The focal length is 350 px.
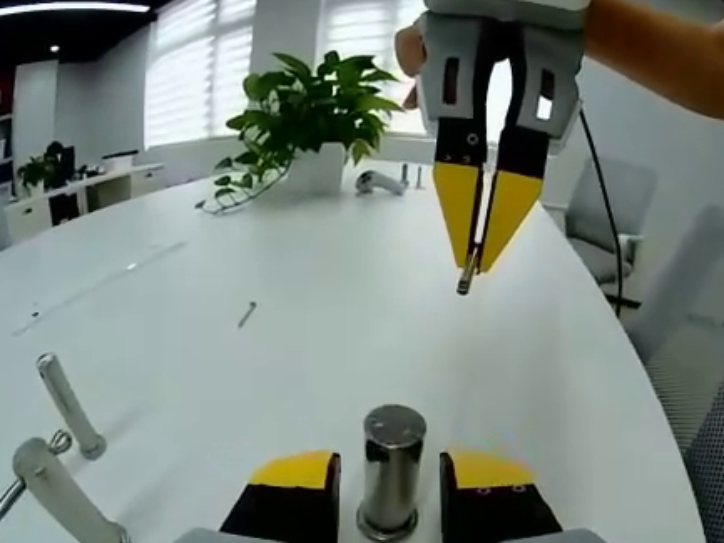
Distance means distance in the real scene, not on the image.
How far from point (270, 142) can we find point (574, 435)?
746 millimetres

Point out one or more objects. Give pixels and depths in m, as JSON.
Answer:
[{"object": "loose cotter pin", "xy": [248, 314], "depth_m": 0.292}]

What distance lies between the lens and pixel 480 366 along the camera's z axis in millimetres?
231

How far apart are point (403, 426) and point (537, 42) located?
0.562 feet

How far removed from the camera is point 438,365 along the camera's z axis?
9.19 inches

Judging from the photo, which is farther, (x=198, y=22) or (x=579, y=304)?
(x=198, y=22)

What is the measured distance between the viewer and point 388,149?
7.722 feet

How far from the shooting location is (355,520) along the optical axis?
0.410 feet

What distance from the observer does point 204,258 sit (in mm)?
428

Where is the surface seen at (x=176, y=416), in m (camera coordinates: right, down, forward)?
(-0.111, 0.083, 0.175)

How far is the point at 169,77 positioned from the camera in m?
3.02

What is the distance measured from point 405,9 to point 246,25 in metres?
1.49

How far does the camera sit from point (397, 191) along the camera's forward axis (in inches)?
34.87

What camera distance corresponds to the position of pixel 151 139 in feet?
11.06

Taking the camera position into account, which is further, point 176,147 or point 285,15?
point 176,147

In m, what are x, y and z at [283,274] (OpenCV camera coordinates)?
(-0.085, 0.003, 0.376)

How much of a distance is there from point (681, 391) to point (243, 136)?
80.1cm

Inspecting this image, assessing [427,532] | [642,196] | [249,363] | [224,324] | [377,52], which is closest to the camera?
[427,532]
